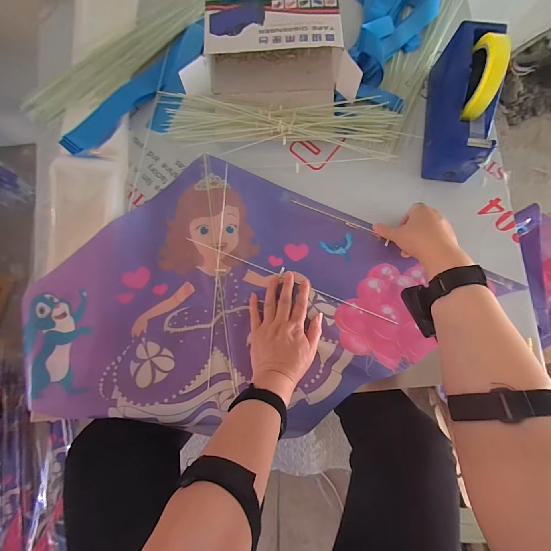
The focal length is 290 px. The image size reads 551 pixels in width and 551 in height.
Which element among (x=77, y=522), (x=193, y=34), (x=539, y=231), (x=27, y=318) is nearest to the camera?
(x=77, y=522)

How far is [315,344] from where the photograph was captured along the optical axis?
44.0 cm

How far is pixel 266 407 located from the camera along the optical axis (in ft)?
1.127

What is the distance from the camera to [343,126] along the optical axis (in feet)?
1.608

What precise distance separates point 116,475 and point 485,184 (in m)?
0.745

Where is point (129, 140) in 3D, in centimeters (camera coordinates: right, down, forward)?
(-24.9, -23.1, 50.2)

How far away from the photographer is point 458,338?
0.307 meters

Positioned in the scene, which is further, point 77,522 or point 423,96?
point 423,96

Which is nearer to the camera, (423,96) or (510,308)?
(510,308)

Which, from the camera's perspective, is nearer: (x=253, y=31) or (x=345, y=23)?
(x=253, y=31)

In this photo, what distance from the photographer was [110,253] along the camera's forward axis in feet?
1.518

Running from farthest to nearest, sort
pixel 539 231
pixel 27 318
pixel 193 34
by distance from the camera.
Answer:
pixel 539 231, pixel 193 34, pixel 27 318

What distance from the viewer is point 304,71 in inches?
20.36

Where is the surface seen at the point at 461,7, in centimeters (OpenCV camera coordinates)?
(33.3, -47.9, 52.6)

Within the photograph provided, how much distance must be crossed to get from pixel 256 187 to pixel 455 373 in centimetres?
38.0

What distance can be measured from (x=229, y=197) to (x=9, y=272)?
920 millimetres

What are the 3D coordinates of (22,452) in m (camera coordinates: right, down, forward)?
(-0.719, 0.503, 0.834)

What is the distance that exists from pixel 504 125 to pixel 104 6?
112.1cm

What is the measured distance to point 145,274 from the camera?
0.474 metres

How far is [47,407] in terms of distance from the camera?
17.59 inches

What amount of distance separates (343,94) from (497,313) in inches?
16.14

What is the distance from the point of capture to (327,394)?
17.64 inches

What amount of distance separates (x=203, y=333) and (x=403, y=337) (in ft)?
1.026
